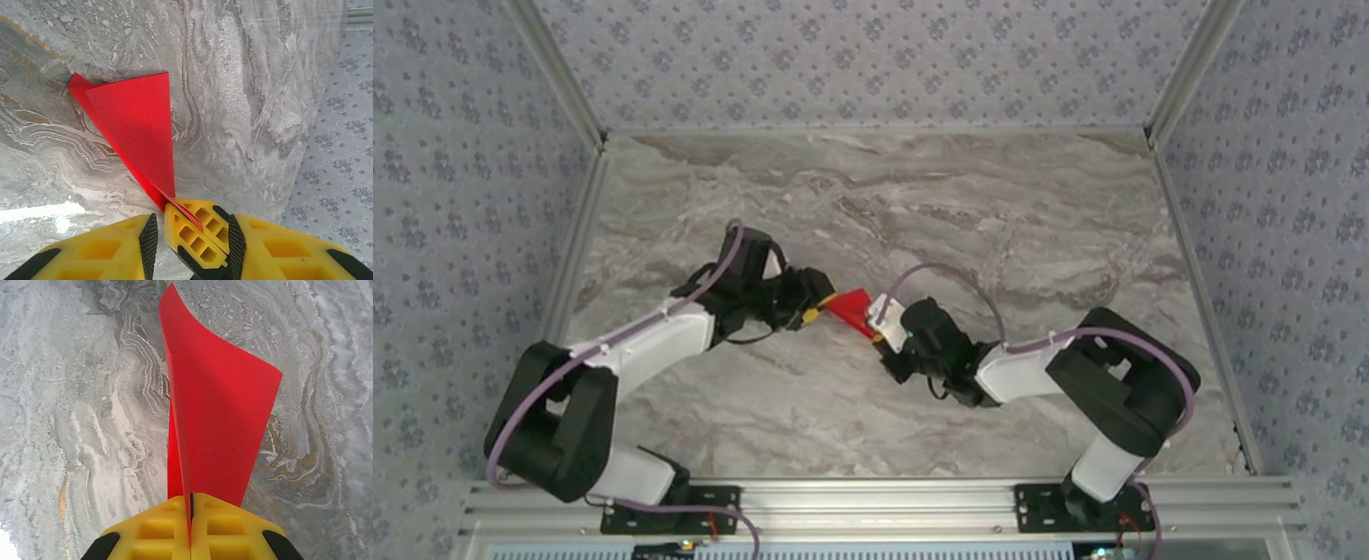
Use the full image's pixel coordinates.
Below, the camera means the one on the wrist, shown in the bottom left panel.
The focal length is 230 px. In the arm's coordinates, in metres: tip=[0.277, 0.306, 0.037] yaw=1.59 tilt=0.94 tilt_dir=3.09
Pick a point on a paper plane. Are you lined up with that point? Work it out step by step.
Paper plane: at (216, 414)
Where the gripper would land if it went straight down: (185, 512)
Gap right in the image ~ 0.018 m
Gap up in the image ~ 0.054 m
Image right, in the arm's axes = (cos(yaw), sin(yaw)) = (cos(1.59), sin(1.59)) = (-0.019, 1.000)
Image up, in the arm's axes = (-sin(yaw), cos(yaw)) = (-1.000, -0.019)
Move = gap right * image right + gap up * image up = 0.018 * (-0.019, 1.000) + 0.054 * (-1.000, -0.019) = (-0.054, 0.017) m
Goal = tip + move = (0.277, 0.306) + (-0.054, 0.017) = (0.223, 0.323) m
Distance to move = sqrt((-0.054)**2 + 0.017**2) = 0.057 m
Lined up (within 0.02 m)? 0.057 >= 0.02, so no
